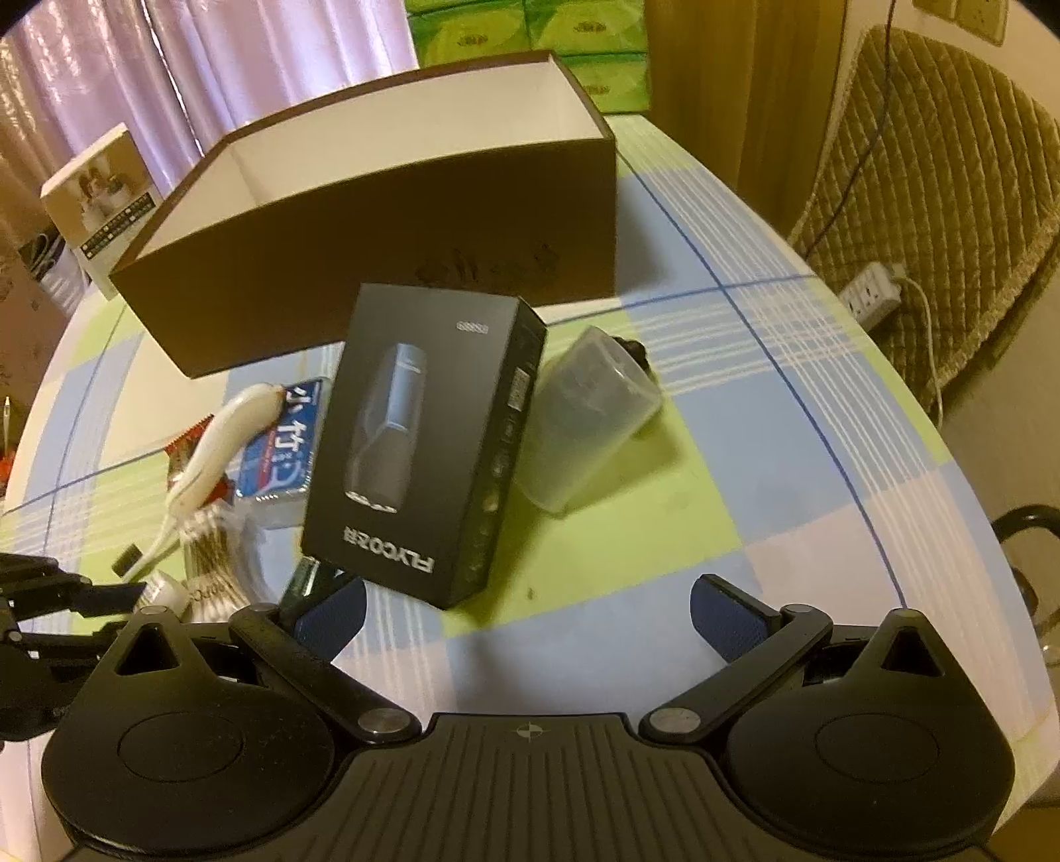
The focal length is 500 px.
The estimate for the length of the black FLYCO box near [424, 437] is 4.9 inches.
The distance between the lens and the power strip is 22.6 inches.
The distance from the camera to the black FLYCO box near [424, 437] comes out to 7.6 inches.
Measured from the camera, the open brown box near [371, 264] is 10.8 inches away.
